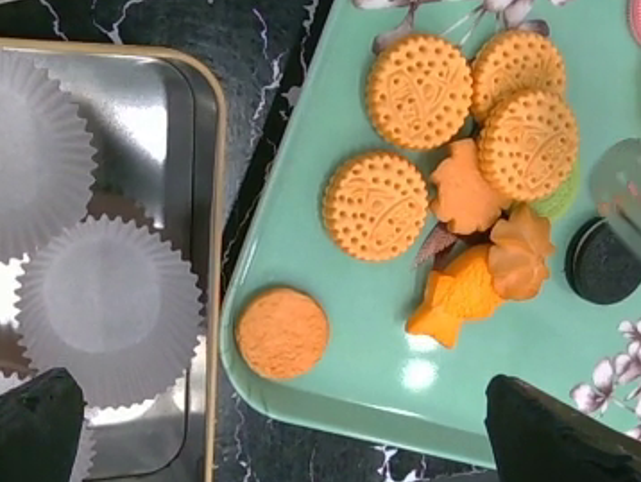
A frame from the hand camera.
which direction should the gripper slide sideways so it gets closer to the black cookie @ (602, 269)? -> right
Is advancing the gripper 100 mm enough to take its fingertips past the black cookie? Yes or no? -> No.
